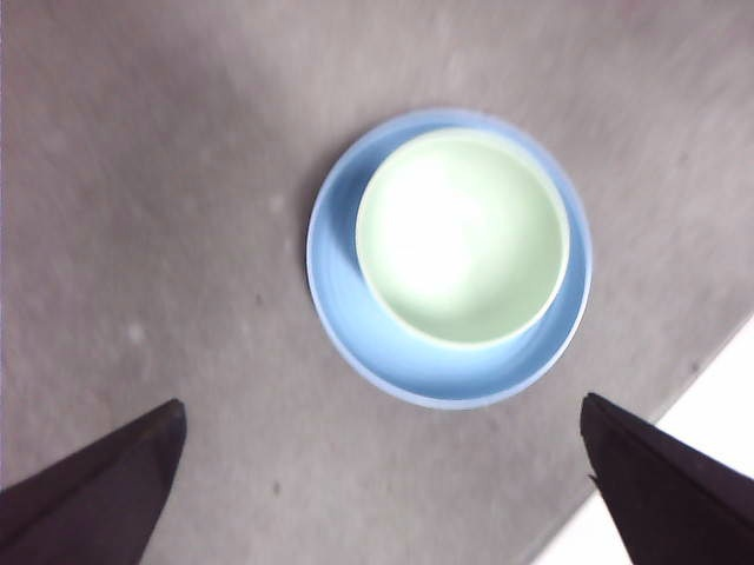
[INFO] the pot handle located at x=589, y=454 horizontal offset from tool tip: Not visible
[INFO] bowl in view: Yes
[INFO] the plate located at x=336, y=296 horizontal offset from tool tip: Left: 35 mm
